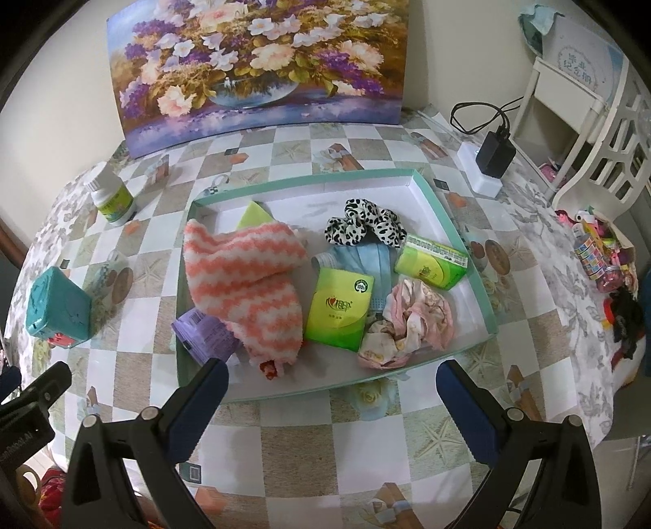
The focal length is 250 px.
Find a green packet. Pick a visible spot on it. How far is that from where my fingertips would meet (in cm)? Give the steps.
Where the fingertips would meet: pixel (331, 355), depth ≈ 12.9 cm
Green packet: pixel (342, 294), depth ≈ 20.4 cm
Ahead = object depth - fingertip depth = 20.4 - 12.9 = 7.5 cm
Right of the fingertips ≈ 0.9 cm
Down from the fingertips ≈ -3.0 cm
Straight-line distance = √(ahead² + right² + down²) = √(7.5² + 0.9² + (-3.0)²) = 8.1 cm
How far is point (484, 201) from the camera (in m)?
0.32
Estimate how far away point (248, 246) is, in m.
0.18
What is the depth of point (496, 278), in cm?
26.0
